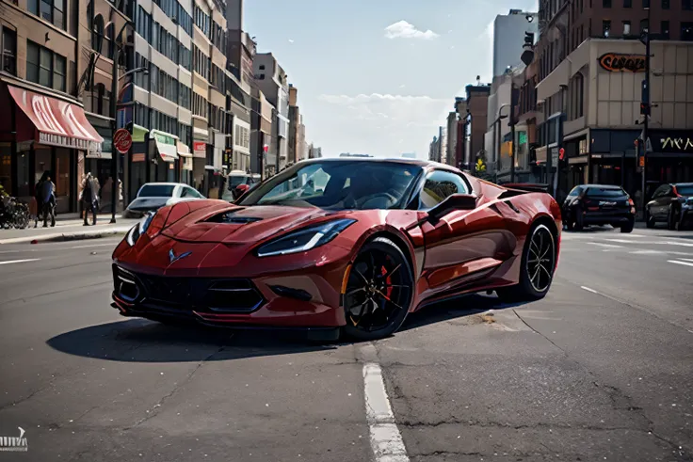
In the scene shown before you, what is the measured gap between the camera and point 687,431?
3.80 metres

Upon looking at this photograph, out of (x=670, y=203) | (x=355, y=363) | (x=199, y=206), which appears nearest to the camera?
(x=355, y=363)

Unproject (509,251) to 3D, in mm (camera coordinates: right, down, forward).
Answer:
(1465, 186, 7750)

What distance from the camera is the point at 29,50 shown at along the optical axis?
3086cm

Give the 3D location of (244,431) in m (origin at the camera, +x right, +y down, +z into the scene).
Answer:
(-0.44, 0.86, 3.70)

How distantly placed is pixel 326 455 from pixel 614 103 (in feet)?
185

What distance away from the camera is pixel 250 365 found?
16.5 ft

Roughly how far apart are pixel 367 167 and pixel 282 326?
199 cm

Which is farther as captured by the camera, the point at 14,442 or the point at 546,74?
the point at 546,74

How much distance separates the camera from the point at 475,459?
3.35 metres

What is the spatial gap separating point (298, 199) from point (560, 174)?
208 ft

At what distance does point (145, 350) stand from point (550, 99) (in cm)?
7095

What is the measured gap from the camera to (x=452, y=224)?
6.82m

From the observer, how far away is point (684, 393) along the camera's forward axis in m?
4.53

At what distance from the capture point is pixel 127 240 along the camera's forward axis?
20.1 feet

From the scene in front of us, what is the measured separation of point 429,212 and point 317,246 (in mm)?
1411

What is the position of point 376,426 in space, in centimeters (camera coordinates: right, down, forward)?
(13, 86, 380)

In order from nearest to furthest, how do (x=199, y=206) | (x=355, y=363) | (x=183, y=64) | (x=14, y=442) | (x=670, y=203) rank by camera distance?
1. (x=14, y=442)
2. (x=355, y=363)
3. (x=199, y=206)
4. (x=670, y=203)
5. (x=183, y=64)

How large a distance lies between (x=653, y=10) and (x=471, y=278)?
59.0 metres

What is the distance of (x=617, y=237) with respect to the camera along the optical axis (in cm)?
2284

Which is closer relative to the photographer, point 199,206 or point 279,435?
point 279,435

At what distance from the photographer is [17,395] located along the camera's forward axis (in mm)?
4305

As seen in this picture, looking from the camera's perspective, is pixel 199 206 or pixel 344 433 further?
pixel 199 206
